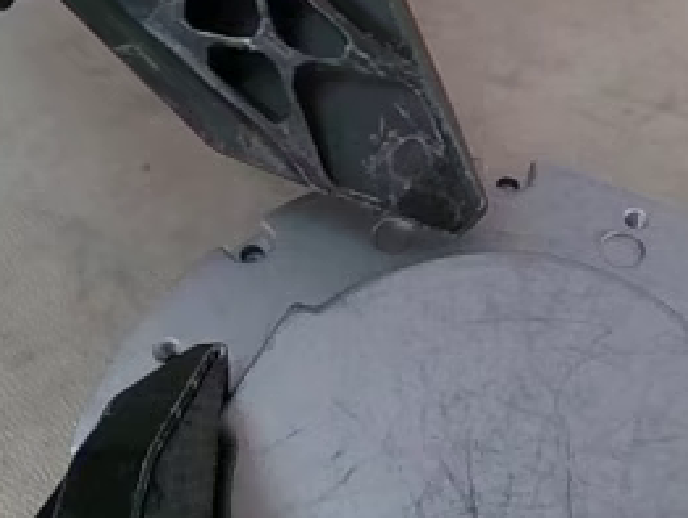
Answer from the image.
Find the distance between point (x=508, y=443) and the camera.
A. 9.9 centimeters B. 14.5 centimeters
A.

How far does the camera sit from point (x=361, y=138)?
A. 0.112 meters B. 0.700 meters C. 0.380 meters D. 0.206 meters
A.

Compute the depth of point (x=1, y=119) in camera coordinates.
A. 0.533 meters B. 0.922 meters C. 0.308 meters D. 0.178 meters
D.

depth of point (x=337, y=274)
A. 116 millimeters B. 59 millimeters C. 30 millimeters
A.

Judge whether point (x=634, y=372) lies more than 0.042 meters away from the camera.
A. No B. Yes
B.

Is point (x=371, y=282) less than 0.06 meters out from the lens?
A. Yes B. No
B.

